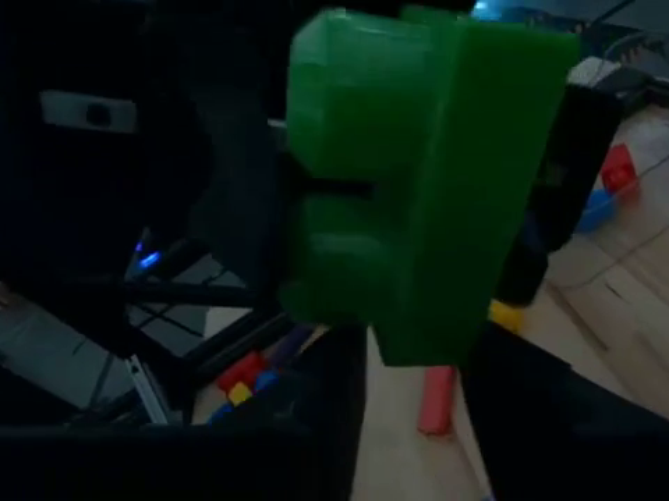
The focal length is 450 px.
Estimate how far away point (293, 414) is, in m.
0.060
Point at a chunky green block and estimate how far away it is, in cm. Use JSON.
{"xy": [425, 92], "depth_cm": 7.2}
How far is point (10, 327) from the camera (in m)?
4.195
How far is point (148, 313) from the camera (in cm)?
64.3
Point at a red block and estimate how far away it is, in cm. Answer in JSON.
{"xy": [243, 373], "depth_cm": 57.2}
